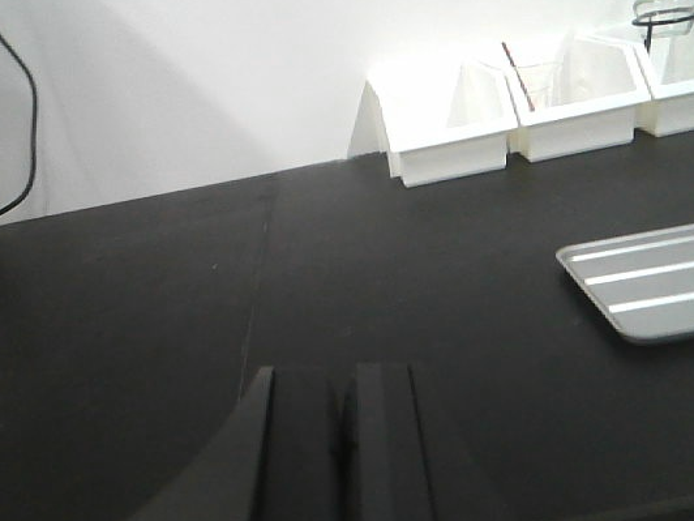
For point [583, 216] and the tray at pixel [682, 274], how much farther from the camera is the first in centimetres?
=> roughly 14.0 centimeters
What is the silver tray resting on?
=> Table
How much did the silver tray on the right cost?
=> The photo can't show that
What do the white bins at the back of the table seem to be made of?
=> Probably plastic
